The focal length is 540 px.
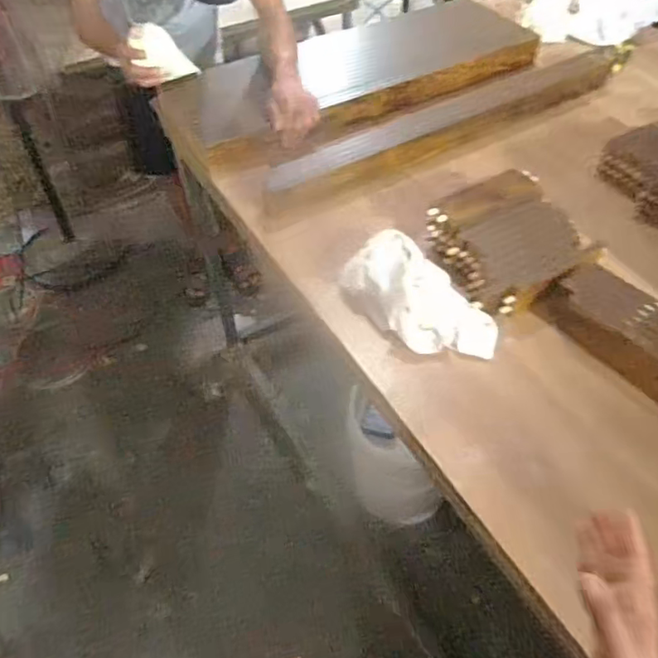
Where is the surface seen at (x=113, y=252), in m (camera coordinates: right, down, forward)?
(-0.866, -0.307, 2.181)

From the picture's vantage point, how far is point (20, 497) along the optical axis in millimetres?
1572

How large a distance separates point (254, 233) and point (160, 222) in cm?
142.4

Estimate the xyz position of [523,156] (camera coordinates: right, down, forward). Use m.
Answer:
(0.384, -0.342, 1.076)

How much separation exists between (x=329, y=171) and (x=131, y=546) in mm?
1166

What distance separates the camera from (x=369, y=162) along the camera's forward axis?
1.06m

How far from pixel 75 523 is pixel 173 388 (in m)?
0.50

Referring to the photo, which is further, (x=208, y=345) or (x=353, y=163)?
(x=208, y=345)

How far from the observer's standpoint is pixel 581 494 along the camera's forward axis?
0.63 meters

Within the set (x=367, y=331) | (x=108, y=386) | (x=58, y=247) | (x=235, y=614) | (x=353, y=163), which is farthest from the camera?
(x=58, y=247)

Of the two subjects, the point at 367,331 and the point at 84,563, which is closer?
the point at 367,331

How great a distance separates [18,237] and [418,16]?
1.72 metres

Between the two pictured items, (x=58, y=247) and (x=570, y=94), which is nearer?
(x=570, y=94)

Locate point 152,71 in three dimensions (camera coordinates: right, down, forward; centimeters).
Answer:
(-35.2, -51.1, 108.1)

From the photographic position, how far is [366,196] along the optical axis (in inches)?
40.31

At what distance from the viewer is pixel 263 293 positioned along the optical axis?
2.03 m

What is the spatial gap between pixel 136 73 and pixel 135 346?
3.636 feet

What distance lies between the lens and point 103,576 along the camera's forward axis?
4.866 feet

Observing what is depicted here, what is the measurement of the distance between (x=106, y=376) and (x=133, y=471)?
0.42m

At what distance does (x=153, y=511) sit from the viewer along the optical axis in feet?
5.05

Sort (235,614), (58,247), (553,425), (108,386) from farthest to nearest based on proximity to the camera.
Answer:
(58,247) > (108,386) > (235,614) > (553,425)

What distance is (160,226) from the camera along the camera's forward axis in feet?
7.32

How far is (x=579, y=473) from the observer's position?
650 millimetres
